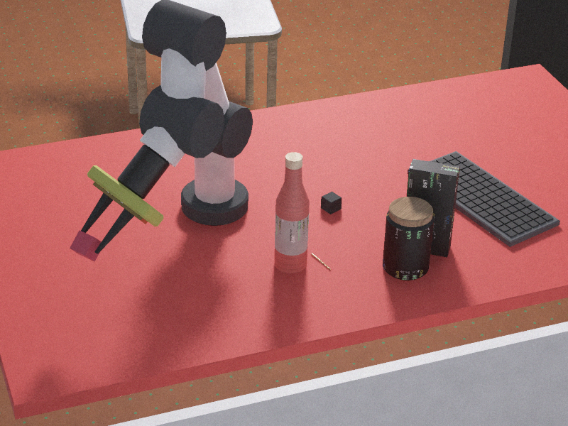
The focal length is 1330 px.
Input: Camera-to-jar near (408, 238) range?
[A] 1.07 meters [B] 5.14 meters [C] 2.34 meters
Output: [C]
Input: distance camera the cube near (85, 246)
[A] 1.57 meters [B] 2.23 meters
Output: [B]
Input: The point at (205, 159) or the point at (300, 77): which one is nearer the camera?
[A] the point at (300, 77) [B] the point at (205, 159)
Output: [B]
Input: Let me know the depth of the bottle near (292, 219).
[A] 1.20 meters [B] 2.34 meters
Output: [B]
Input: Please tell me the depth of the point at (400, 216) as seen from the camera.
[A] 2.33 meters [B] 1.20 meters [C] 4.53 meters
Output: [A]
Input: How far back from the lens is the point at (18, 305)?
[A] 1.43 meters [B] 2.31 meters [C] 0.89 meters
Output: [B]
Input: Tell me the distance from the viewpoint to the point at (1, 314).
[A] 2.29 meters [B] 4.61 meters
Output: [A]
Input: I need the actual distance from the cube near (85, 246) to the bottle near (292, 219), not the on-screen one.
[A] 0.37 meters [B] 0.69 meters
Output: [A]
